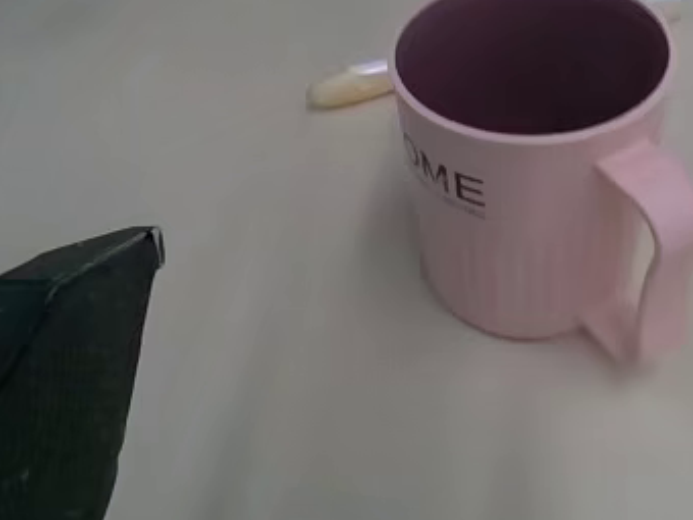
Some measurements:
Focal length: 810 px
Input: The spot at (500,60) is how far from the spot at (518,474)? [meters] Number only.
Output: 0.130
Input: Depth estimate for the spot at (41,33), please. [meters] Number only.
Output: 0.438
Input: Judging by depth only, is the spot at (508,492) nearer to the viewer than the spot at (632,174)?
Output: no
